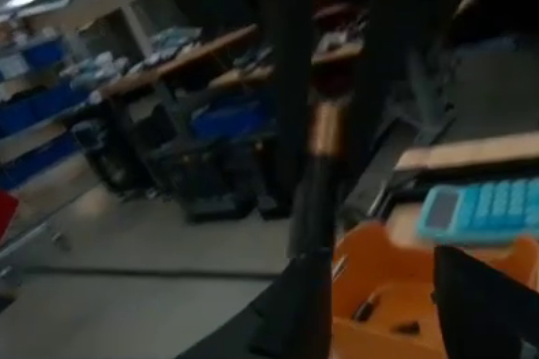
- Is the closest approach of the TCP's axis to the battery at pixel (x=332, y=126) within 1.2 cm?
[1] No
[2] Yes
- [1] No
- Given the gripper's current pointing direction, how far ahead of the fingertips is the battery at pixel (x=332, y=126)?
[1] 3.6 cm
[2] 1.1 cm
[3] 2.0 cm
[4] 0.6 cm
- [1] 3.6 cm
